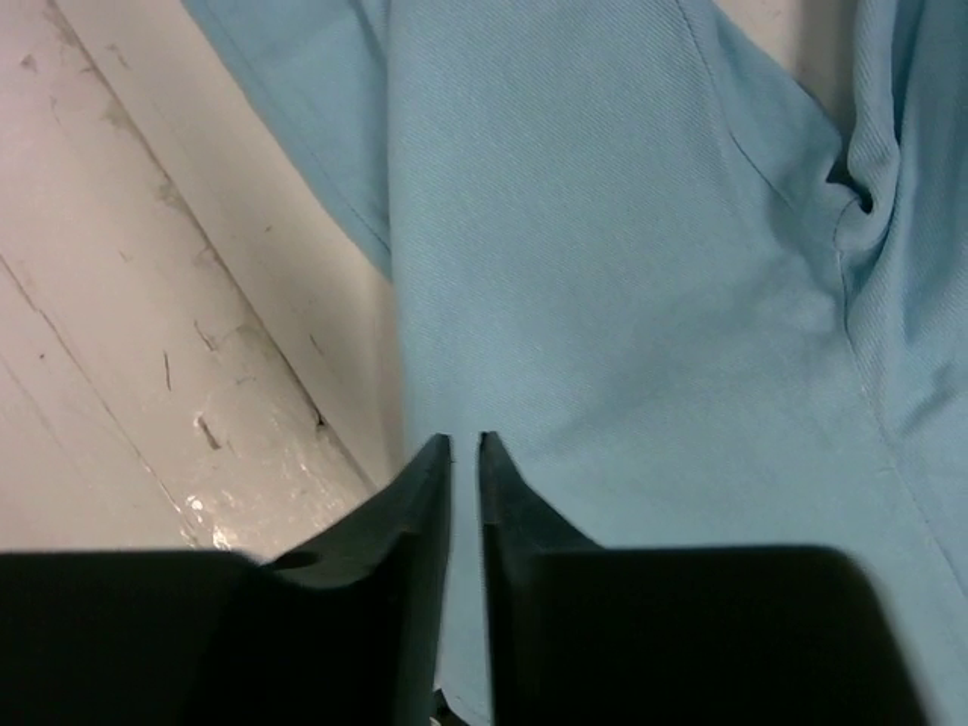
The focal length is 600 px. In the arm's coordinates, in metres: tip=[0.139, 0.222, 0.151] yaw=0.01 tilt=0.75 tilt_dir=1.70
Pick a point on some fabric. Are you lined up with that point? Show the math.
Fabric: at (693, 294)
Where the gripper would land if lowered vertically: (504, 379)
Error right in the image ≈ 0.078 m
Error up in the image ≈ 0.035 m
Image right, in the arm's axes = (cos(yaw), sin(yaw)) = (cos(0.01), sin(0.01)) = (1.000, 0.010)
Image up, in the arm's axes = (-sin(yaw), cos(yaw)) = (-0.010, 1.000)
Move = error right × image right + error up × image up = 0.078 × (1.000, 0.010) + 0.035 × (-0.010, 1.000) = (0.078, 0.036) m
New position = tip + move = (0.139, 0.222) + (0.078, 0.036) = (0.217, 0.258) m
Length of the move = √(0.078² + 0.036²) = 0.086 m
Lined up (within 0.02 m)? 0.086 ≥ 0.02, so no
